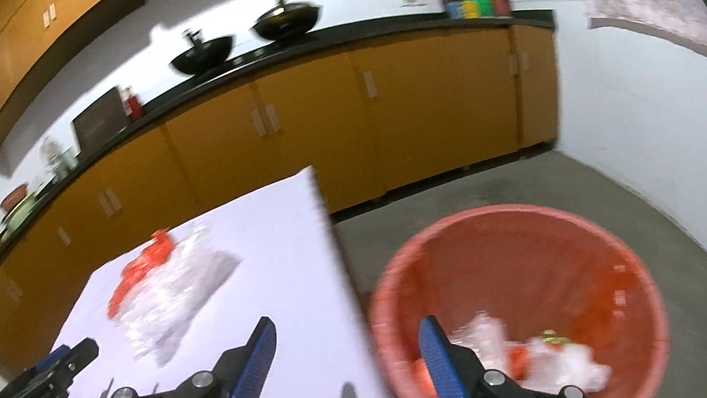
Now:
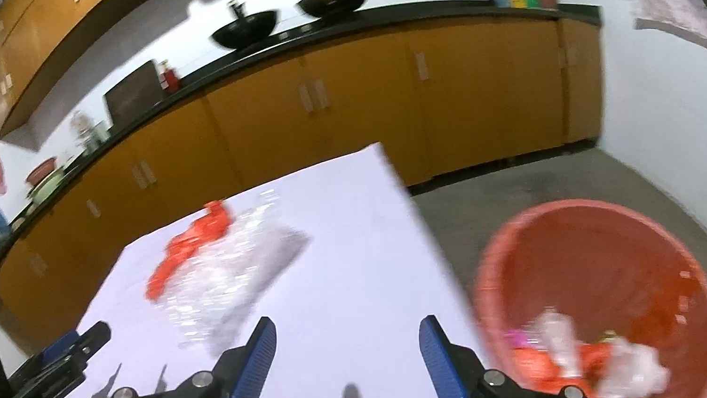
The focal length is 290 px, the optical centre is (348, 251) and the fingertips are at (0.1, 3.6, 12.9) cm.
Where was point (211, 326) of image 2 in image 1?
[157, 340]
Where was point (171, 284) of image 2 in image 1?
[125, 305]
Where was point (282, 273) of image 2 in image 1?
[216, 292]
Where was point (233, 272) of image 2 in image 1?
[173, 292]
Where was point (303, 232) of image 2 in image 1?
[236, 255]
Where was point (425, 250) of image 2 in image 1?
[330, 267]
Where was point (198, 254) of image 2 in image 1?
[146, 277]
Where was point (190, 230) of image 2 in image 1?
[140, 256]
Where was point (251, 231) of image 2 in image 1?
[186, 257]
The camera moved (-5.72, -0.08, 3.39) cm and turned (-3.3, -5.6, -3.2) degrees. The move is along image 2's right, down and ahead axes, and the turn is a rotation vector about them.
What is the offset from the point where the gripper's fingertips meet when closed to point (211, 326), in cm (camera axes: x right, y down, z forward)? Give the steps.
Match in image 1: (157, 340)
Lens distortion: too large to triangulate
Depth by eye ≈ 26.0 cm
Right of the camera ≈ -13.7 cm
Down from the camera ≈ 7.6 cm
From the fingertips = (right, down, depth) − fingertips = (-13.7, 7.6, 26.0) − (0.1, 3.6, 12.9) = (-13.8, 4.0, 13.1) cm
Between the fingers? no
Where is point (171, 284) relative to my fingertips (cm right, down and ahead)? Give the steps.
Match in image 1: (125, 305)
Lens distortion: too large to triangulate
Depth by eye ≈ 25.1 cm
Right of the camera ≈ -17.8 cm
Down from the camera ≈ 3.4 cm
From the fingertips = (right, down, depth) − fingertips = (-17.8, 3.4, 25.1) − (0.1, 3.6, 12.9) = (-17.9, -0.2, 12.2) cm
Between the fingers? no
